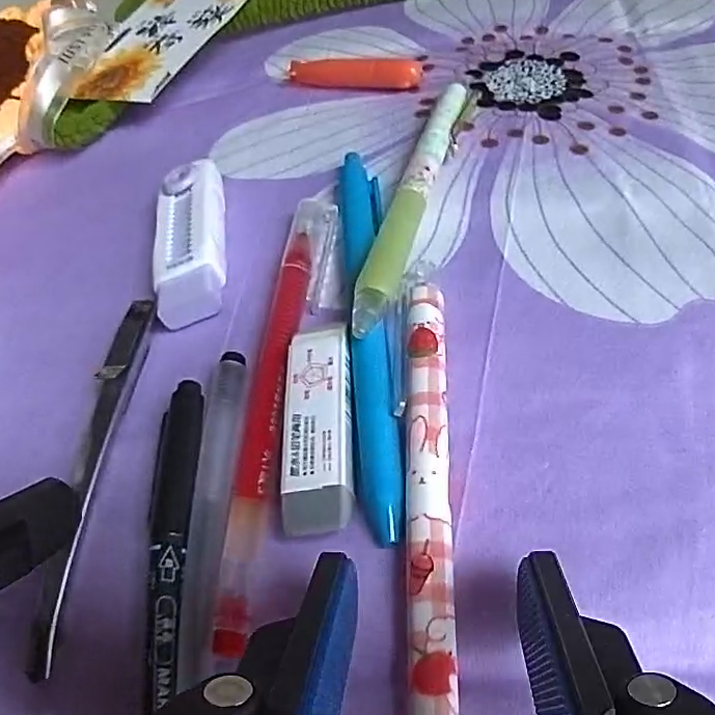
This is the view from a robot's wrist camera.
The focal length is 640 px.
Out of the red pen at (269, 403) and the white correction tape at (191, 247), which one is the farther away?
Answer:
The white correction tape
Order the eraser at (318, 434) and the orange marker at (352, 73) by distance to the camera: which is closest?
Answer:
The eraser
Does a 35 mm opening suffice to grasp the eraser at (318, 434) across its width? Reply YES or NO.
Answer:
YES
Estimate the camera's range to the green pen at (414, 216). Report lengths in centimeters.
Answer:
18.3 cm
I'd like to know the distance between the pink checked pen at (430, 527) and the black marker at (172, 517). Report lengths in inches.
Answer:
2.6 in
